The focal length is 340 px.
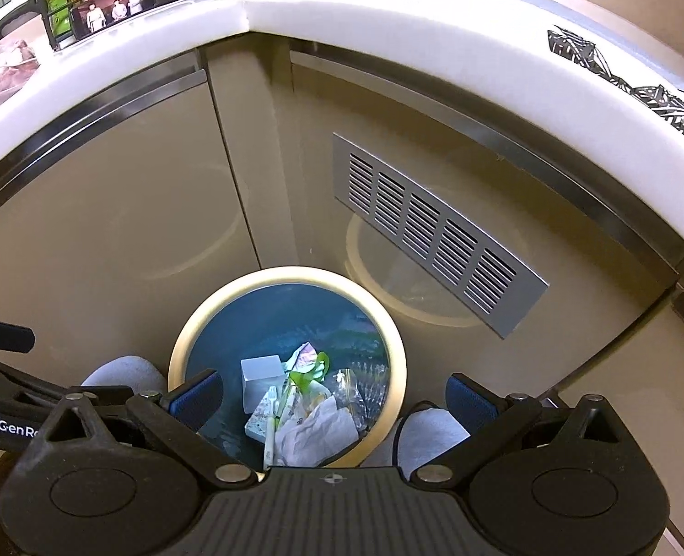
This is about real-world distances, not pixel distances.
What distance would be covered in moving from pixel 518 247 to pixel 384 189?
13.4 cm

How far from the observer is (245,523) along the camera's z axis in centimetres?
4.1

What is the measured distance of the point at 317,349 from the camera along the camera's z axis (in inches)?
23.59

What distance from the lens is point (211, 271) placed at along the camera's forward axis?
46.5 centimetres

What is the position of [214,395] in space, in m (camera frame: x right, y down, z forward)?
(-0.049, 0.045, 0.120)

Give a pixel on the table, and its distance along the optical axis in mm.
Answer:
(384, 28), 173 mm

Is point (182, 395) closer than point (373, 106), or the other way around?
point (182, 395)

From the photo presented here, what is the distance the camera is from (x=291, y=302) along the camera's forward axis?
49.2cm

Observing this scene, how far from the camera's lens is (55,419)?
0.061 meters

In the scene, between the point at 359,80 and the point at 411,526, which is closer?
the point at 411,526

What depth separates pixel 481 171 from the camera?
211 millimetres

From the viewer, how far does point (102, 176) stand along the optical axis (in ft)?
0.885

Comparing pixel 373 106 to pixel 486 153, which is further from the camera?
pixel 373 106

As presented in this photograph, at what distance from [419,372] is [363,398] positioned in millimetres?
182

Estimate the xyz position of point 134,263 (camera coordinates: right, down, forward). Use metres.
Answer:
(-0.250, -0.021, 0.361)

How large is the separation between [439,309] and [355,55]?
249 millimetres

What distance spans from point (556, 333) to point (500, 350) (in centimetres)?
7.2

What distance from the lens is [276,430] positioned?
1.565 feet
